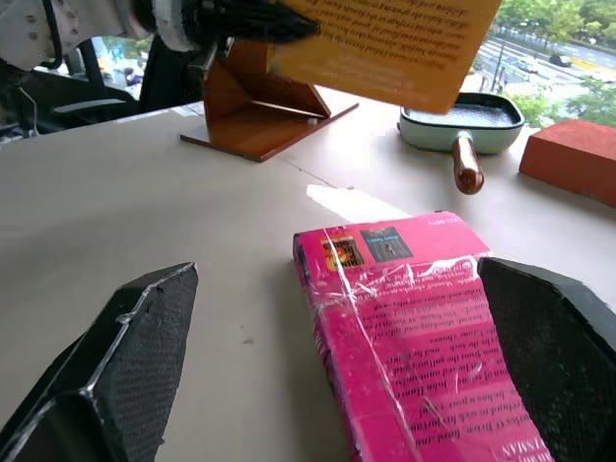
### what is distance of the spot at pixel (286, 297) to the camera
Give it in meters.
about 0.294 meters

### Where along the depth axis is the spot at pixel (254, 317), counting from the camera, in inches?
about 10.9 inches

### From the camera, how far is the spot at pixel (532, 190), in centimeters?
about 42.5 centimeters

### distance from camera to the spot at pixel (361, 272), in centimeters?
about 27.3 centimeters

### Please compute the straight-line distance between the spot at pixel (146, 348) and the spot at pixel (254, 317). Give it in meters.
about 0.212 meters

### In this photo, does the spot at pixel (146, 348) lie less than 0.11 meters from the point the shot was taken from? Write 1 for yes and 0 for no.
1

